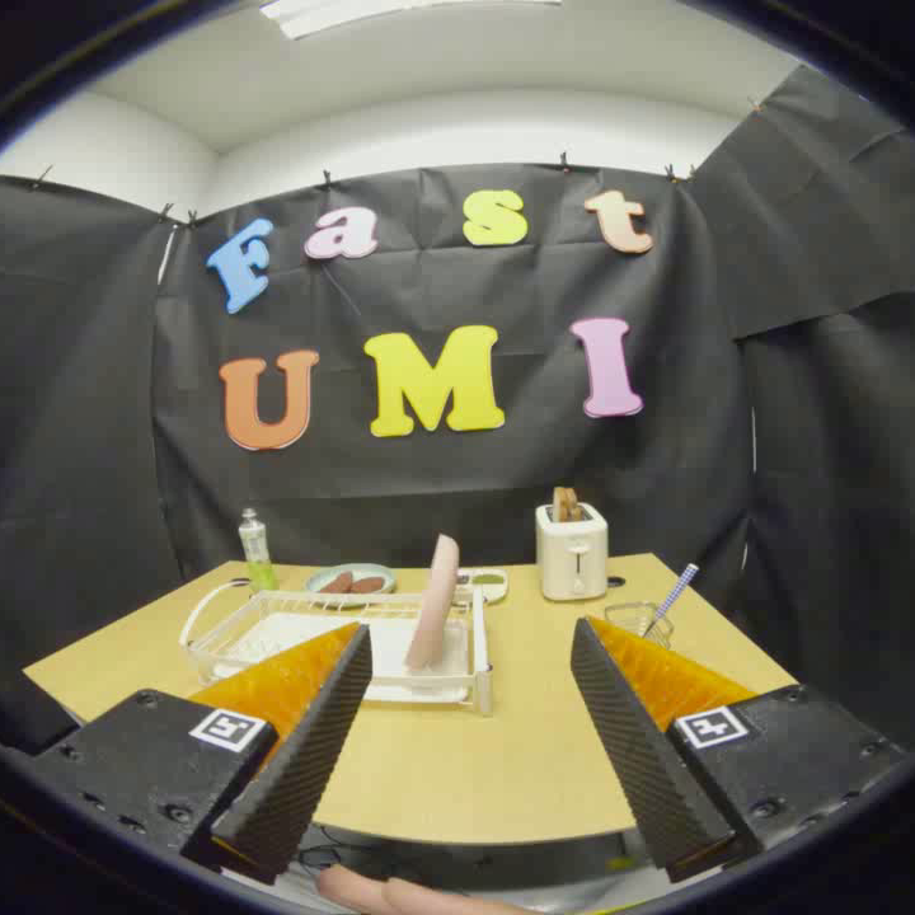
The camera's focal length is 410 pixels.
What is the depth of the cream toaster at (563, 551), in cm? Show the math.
True size ≈ 12.8 cm
Endpoints: (536, 553), (606, 550)
Size in pixels = √((606 - 536)² + (553 - 550)²) = 70 px
Distance = focal length × true size / size in pixels = 410 × 12.8 / 70 = 75.0 cm
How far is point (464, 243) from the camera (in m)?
0.970
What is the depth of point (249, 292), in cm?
96.3
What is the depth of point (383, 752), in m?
0.306
